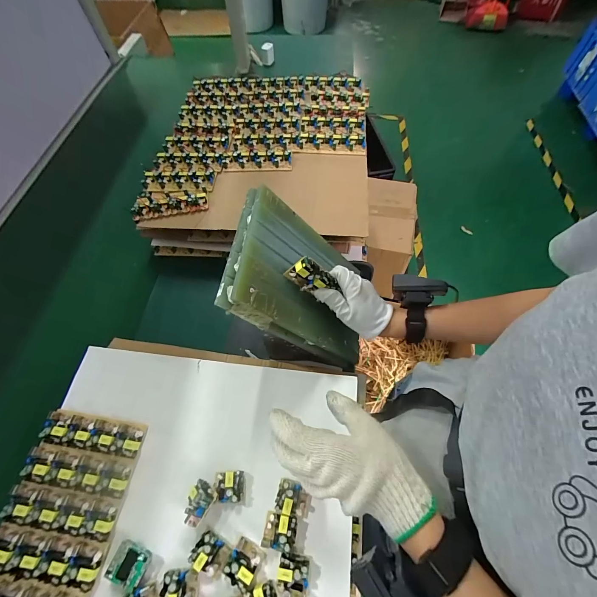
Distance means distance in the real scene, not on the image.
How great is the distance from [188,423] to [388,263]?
2.496ft

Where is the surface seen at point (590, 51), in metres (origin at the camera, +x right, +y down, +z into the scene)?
(1.759, -1.487, 1.748)

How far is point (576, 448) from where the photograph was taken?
0.560 feet

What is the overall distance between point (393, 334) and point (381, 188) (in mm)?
790

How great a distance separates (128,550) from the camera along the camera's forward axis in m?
0.332

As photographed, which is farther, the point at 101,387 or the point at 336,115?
the point at 336,115

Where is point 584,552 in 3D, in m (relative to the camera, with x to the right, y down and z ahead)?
(0.149, 0.132, 0.151)

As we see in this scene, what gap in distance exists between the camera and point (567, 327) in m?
0.195

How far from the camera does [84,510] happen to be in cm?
35.3

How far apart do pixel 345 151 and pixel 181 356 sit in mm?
509

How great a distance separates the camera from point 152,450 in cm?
39.5

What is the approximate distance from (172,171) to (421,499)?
639 millimetres

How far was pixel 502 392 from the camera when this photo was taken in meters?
0.216

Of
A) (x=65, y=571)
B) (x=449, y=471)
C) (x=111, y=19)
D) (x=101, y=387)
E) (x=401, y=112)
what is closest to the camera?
(x=449, y=471)

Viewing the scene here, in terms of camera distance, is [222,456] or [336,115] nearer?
[222,456]

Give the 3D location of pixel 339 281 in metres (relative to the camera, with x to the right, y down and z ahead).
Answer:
(0.056, -0.023, 0.397)

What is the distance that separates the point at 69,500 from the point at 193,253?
41.7cm

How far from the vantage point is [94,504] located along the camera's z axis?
0.358 metres

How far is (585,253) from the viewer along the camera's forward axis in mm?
256

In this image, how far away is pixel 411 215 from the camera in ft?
3.236

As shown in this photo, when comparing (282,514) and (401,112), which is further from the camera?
(401,112)

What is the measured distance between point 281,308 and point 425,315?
0.640ft

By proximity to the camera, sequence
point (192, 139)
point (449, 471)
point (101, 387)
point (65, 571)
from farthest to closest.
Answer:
point (192, 139) > point (101, 387) > point (65, 571) > point (449, 471)
